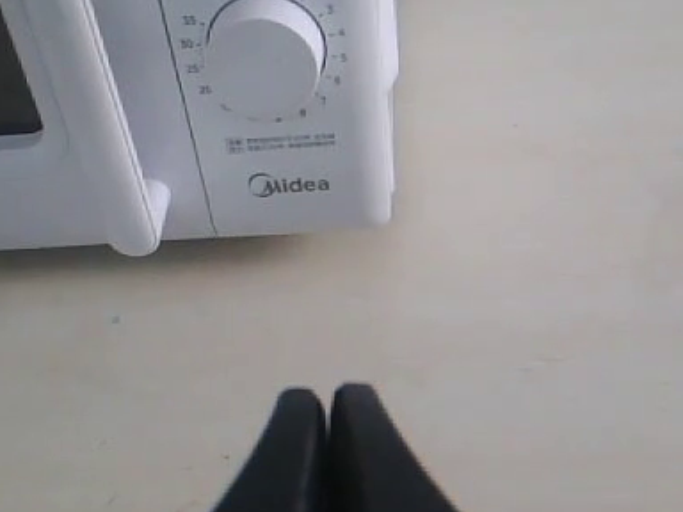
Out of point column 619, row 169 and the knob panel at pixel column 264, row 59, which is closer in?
the knob panel at pixel column 264, row 59
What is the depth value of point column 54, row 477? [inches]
approximately 13.6 inches
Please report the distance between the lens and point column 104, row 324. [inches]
approximately 16.2 inches
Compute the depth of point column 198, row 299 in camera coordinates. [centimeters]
approximately 41.8 centimeters
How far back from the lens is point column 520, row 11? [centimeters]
approximately 62.4 centimeters
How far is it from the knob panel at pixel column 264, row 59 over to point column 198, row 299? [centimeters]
approximately 13.5 centimeters
